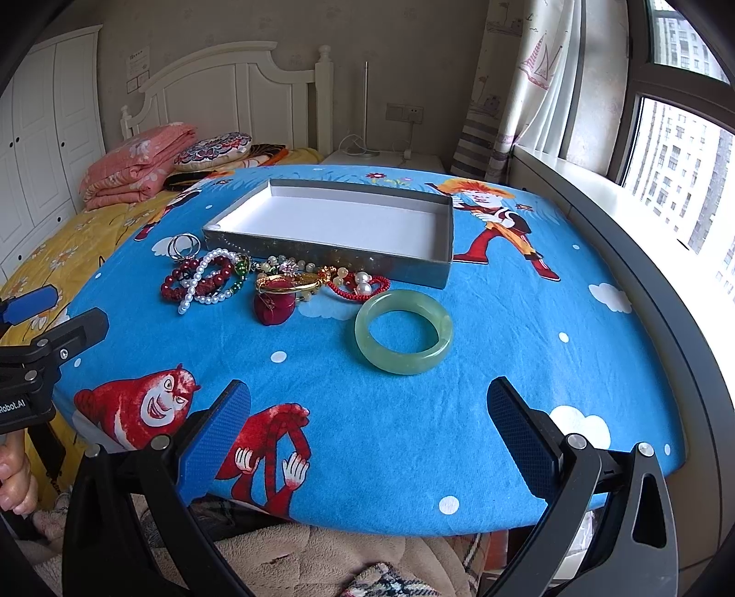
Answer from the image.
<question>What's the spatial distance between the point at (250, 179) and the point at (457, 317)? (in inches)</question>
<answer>19.4</answer>
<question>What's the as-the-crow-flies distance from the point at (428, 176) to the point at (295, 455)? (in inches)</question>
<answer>21.2</answer>
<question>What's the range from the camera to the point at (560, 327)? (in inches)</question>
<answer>9.4</answer>
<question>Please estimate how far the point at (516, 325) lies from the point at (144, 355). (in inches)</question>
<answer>13.8</answer>
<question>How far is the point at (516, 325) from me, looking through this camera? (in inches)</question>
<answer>9.4</answer>
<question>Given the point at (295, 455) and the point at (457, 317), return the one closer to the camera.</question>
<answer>point at (295, 455)</answer>
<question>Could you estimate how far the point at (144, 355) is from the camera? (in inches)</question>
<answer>7.8</answer>
